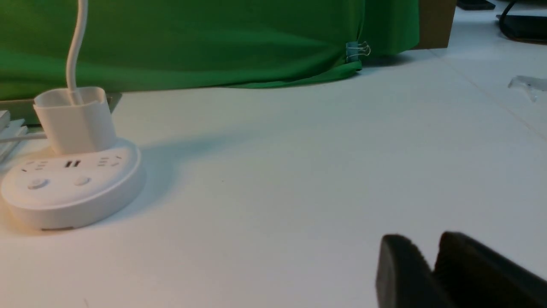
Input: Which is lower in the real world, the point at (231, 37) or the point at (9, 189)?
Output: The point at (9, 189).
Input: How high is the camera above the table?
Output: 244 millimetres.
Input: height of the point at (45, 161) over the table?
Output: 31 millimetres.
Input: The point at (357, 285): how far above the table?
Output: 0 millimetres.
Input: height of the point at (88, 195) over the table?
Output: 28 millimetres.
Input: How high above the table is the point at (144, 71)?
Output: 35 millimetres.
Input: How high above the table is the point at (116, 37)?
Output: 91 millimetres.
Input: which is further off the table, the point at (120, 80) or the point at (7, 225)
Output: The point at (120, 80).
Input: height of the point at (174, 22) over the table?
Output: 108 millimetres.
